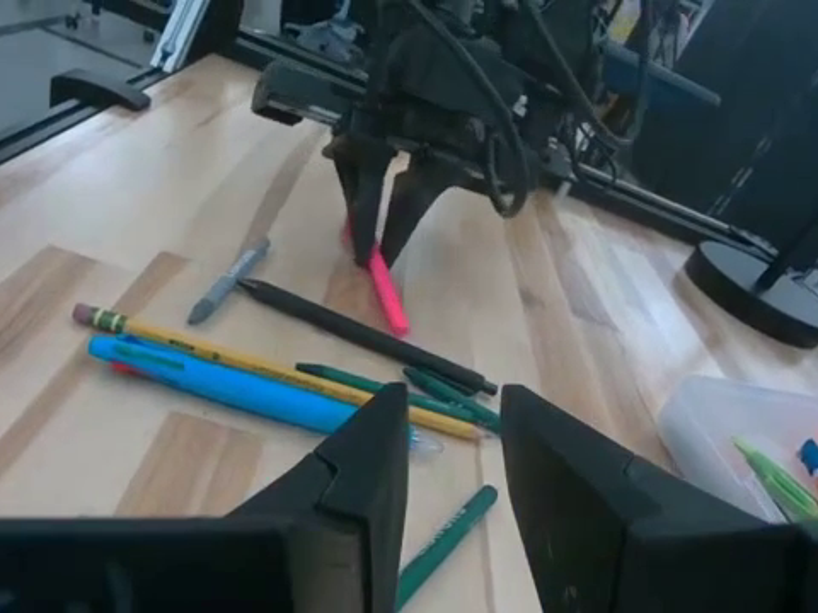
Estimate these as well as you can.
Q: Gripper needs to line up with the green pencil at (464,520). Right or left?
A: Right
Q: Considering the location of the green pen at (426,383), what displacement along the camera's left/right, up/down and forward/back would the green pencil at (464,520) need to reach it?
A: 1.2 centimetres left, 4.6 centimetres up, 5.9 centimetres forward
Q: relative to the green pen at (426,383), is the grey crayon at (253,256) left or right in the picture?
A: Left
